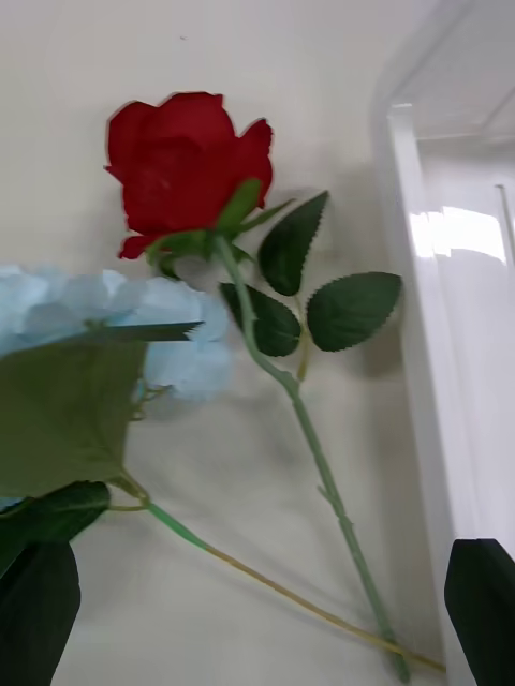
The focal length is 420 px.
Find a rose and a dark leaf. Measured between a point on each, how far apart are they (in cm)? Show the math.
Rose: pixel (182, 161), depth ≈ 18.1 cm
Dark leaf: pixel (343, 313), depth ≈ 20.1 cm
Offset in the image plane ≈ 9.8 cm
Depth offset = 20.1 − 18.1 = 2.0 cm
Distance = √(offset in the image plane² + depth offset²) = √(9.8² + 2.0²) = 10.0 cm
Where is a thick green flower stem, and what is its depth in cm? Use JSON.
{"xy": [292, 387], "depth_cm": 23.1}
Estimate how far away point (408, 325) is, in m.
0.205
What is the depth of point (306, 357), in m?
0.232
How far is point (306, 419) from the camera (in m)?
0.229
